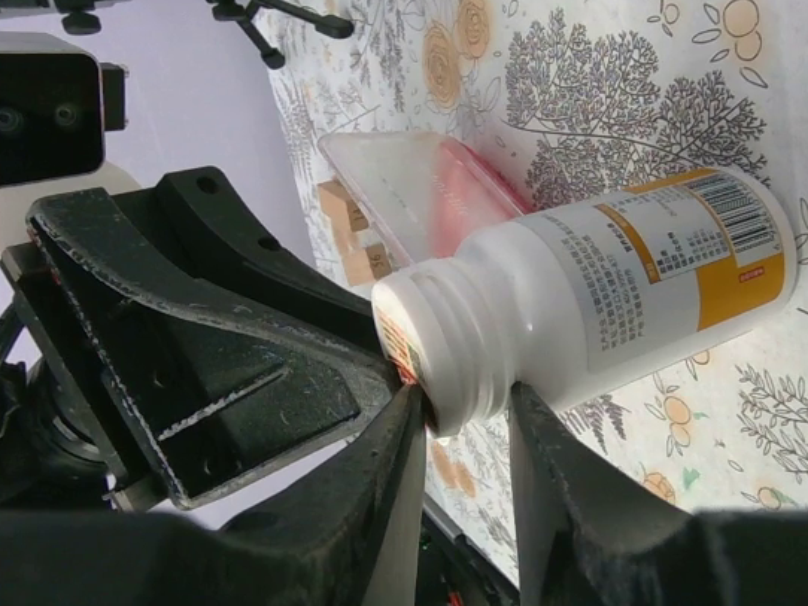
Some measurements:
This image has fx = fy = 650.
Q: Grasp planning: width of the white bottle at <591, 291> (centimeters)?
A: 4.5
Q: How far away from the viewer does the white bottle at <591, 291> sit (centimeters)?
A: 14.5
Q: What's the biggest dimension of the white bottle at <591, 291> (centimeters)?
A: 10.8
